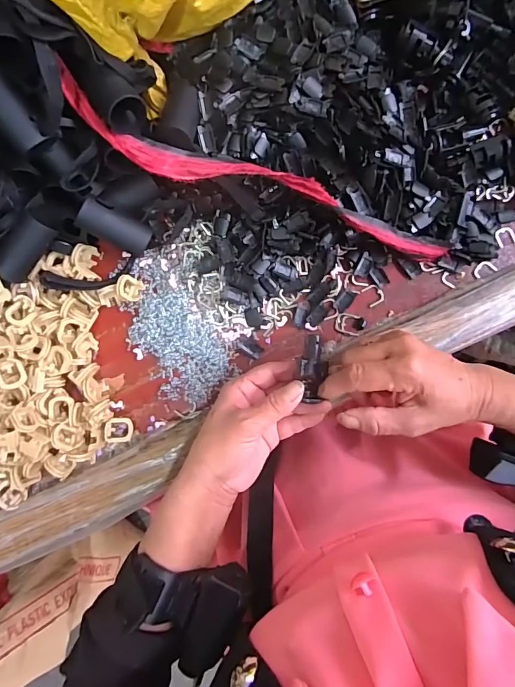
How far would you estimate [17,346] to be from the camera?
1.168 ft

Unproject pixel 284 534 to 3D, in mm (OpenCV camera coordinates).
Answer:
(24, 163, 359)

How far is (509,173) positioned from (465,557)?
1.075 ft

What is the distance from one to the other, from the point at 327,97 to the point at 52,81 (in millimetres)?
209

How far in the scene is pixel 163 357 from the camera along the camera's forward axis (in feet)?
1.238

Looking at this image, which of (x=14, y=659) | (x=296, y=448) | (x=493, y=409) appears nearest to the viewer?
(x=493, y=409)

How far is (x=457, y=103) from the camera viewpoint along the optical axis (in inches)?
13.79

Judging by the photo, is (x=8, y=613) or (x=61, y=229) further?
(x=8, y=613)

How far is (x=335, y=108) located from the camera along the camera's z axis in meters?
0.319

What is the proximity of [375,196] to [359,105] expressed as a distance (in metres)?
0.078

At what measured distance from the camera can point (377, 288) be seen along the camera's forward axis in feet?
1.217

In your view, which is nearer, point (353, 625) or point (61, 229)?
point (353, 625)

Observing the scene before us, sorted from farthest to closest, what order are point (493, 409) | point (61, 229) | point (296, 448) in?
point (296, 448)
point (61, 229)
point (493, 409)

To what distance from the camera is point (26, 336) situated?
14.29 inches

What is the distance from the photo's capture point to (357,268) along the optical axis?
14.41 inches

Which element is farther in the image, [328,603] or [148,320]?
[148,320]

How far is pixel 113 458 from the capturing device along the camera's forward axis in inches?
14.87

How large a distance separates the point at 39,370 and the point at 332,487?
278mm

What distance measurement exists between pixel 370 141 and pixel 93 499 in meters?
0.396

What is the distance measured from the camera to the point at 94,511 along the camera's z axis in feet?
1.230

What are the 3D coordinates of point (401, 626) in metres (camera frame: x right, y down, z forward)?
(0.072, 0.139, 0.210)

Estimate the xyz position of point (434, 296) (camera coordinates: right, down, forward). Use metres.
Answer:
(0.167, -0.045, 0.368)

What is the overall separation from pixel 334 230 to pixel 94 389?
269 millimetres
